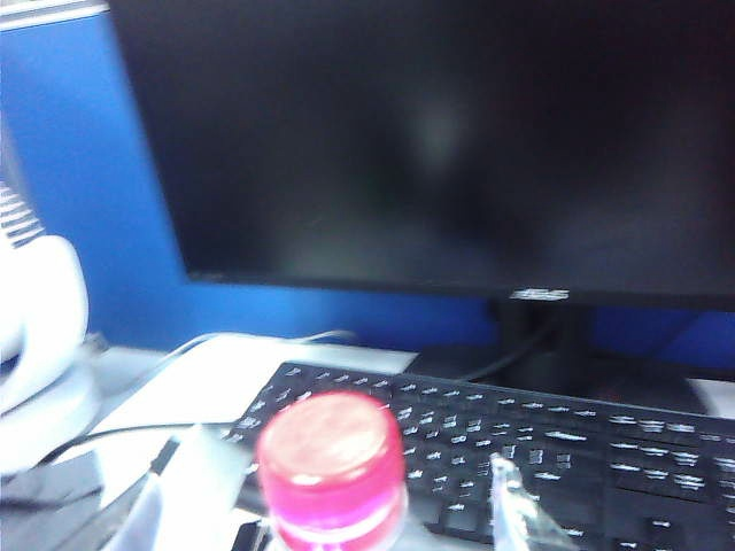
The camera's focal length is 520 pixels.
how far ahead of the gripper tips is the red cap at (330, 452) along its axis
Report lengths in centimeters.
2.0 cm
